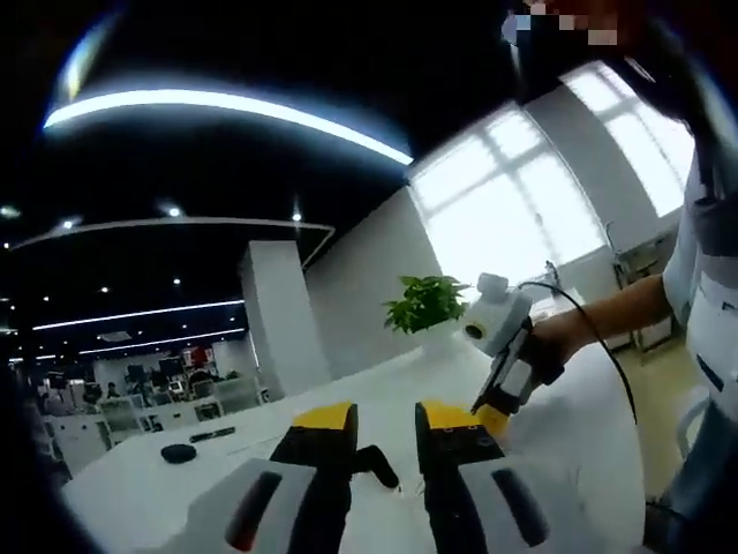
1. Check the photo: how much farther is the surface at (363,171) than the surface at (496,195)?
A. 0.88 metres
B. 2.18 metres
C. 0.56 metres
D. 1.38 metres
C
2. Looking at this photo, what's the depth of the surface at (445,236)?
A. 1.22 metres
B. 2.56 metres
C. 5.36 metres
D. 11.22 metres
B
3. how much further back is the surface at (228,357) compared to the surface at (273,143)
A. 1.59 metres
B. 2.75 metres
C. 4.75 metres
B
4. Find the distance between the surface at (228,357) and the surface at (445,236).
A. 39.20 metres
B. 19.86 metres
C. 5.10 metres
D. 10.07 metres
C
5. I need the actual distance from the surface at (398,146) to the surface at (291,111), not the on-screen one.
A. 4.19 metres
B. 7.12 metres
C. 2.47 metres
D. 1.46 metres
D
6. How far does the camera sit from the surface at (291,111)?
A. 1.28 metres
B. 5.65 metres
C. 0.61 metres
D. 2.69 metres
A
